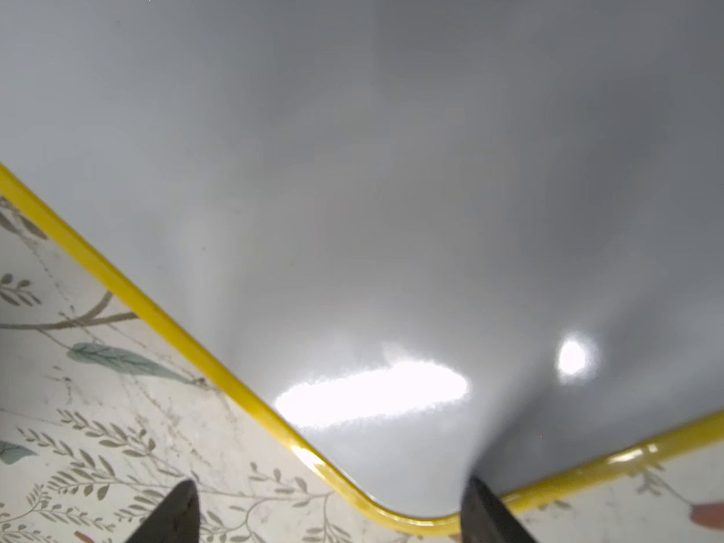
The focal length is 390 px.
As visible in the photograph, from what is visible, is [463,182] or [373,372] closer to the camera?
[463,182]

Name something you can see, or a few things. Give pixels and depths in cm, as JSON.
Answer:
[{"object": "whiteboard", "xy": [338, 150], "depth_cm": 6.9}]

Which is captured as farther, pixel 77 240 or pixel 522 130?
pixel 77 240

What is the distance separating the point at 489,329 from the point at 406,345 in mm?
17

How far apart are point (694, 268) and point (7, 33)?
5.00 inches

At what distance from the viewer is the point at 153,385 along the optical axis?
4.14 inches

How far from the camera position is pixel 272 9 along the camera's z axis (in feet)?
0.201

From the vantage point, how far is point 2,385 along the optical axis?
118mm

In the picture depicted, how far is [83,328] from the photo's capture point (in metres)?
0.101

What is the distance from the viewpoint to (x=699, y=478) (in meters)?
0.086

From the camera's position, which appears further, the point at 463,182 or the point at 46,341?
the point at 46,341

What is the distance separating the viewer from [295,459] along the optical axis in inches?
4.24

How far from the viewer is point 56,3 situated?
0.066 meters

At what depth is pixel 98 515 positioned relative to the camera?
143 mm

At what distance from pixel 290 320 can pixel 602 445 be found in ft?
0.235

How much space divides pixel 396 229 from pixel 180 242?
0.047 metres

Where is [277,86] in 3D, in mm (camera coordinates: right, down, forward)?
(-14, -29, 66)

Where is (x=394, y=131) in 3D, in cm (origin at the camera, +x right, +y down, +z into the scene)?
(0.5, -2.2, 6.6)
